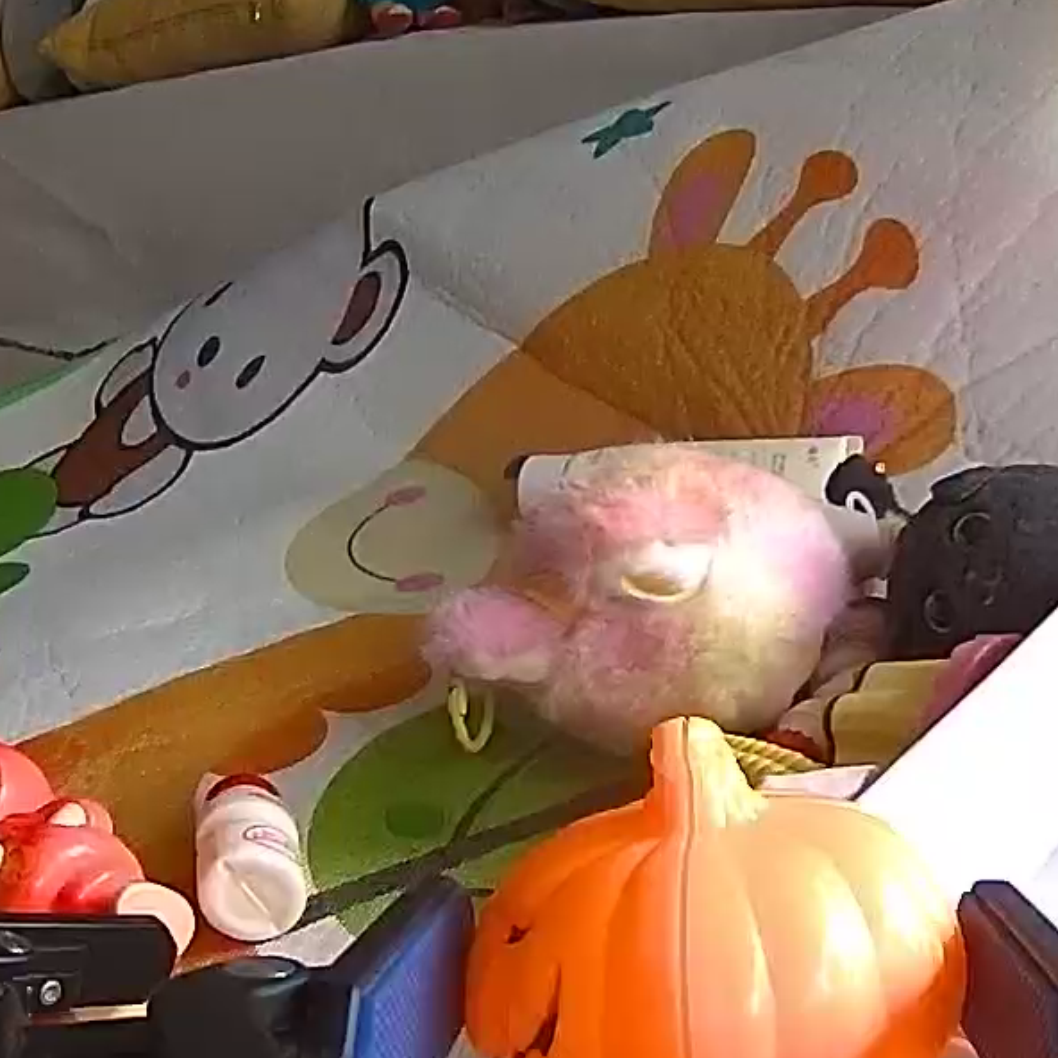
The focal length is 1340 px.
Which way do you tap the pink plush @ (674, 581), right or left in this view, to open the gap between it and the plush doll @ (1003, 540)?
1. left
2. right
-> 1
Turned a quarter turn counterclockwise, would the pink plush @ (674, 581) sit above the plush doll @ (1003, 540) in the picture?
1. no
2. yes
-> 1
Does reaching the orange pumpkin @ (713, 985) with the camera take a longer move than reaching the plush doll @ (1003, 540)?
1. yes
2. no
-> 2
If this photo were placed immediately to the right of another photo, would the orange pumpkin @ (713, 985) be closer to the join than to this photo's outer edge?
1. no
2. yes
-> 1
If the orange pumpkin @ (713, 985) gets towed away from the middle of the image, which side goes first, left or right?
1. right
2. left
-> 1
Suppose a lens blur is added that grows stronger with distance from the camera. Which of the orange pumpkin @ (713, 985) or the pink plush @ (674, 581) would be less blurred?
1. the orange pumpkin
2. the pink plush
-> 1
